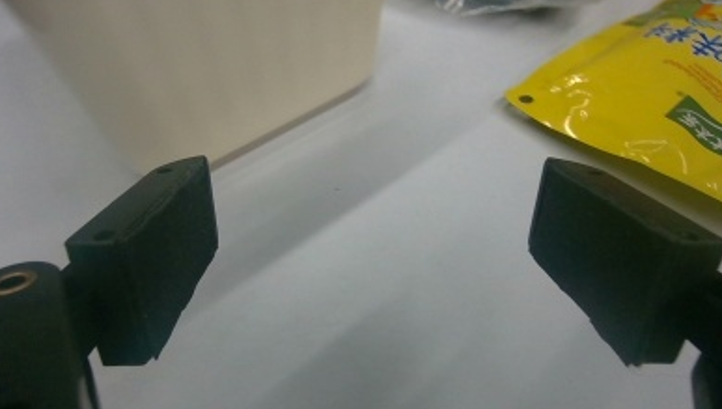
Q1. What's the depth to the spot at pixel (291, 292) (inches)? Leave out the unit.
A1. 5.6

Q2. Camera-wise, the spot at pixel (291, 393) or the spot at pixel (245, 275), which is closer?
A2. spot at pixel (291, 393)

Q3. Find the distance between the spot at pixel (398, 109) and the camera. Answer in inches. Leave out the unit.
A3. 8.0

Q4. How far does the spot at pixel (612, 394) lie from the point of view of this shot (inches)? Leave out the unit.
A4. 4.8

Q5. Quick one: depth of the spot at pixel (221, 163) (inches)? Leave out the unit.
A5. 7.1

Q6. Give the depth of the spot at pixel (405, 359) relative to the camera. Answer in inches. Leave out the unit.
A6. 5.1

